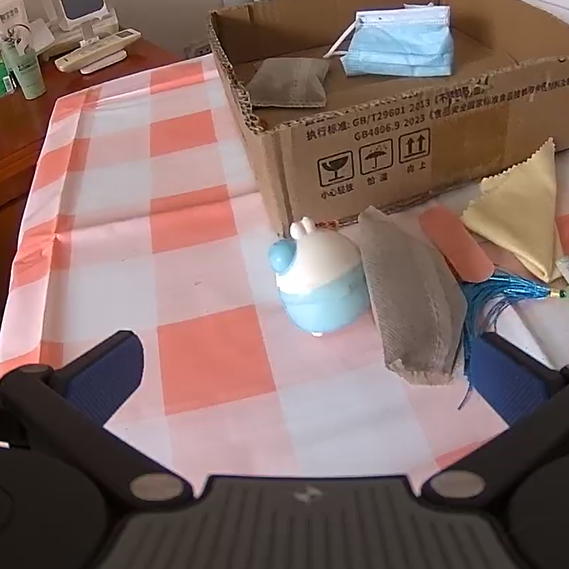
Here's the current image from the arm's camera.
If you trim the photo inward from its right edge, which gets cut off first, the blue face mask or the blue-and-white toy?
The blue face mask
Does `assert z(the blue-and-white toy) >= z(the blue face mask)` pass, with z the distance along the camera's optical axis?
No
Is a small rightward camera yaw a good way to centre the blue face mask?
Yes
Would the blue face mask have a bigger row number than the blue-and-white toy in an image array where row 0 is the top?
No
